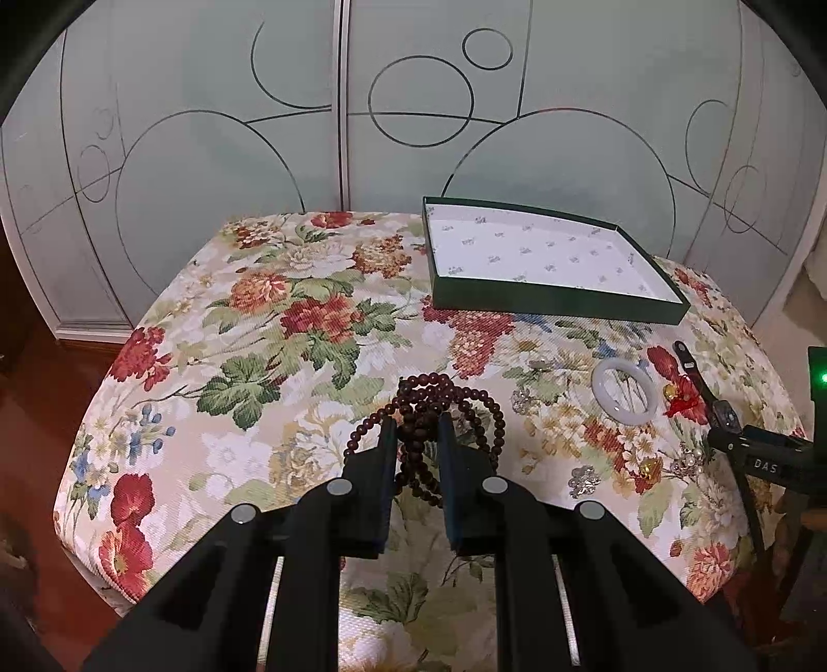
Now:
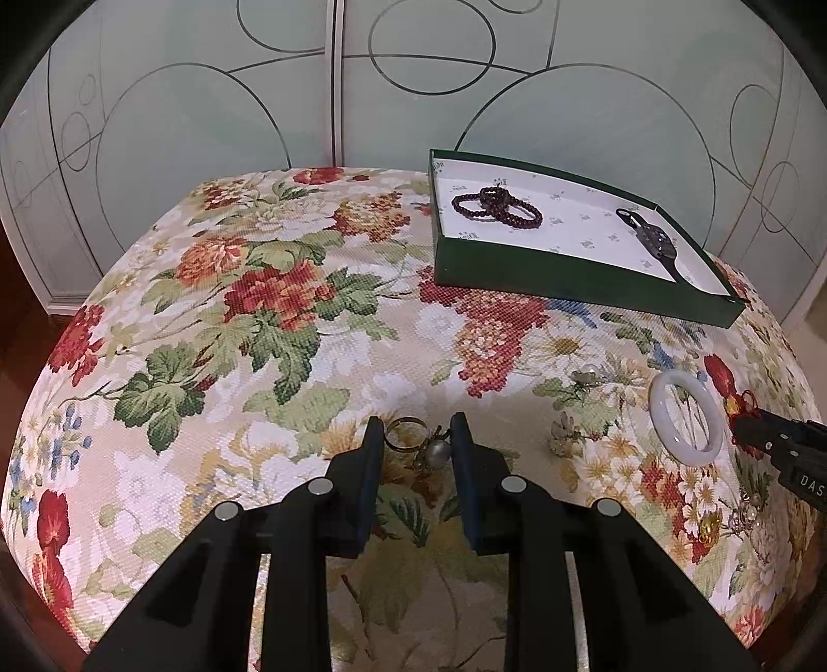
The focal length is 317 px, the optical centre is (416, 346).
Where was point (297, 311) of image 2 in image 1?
[340, 330]
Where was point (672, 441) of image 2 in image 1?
[611, 408]
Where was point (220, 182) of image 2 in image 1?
[245, 223]
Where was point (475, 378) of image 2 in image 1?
[463, 368]
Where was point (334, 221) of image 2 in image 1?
[353, 262]
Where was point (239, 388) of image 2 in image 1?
[306, 382]
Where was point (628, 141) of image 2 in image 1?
[590, 172]
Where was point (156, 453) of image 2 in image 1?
[243, 429]
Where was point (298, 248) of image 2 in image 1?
[331, 284]
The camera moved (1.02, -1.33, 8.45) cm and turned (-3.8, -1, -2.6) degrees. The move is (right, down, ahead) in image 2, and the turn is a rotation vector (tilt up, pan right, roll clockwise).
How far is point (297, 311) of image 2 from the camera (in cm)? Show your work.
In image 1: (340, 330)
Lens distortion: small
Corrected for the turn = (340, 330) rotated by (3.8, 1, 2.6) degrees = (347, 306)
Parallax in x = 347 - 297 = 50 px
Pixels from centre = 347 - 416 = -69 px
Depth = (focal length · move right - pixels from centre · move ahead) / parallax = (317 · 1.02 - (-69) · 8.45) / 50 = (323.34 - (-583.05)) / 50 = 906.39 / 50 = 18.1 cm
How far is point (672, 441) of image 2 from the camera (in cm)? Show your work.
In image 1: (611, 408)
Lens distortion: too large to triangulate
Estimated depth ≈ 13.1 cm
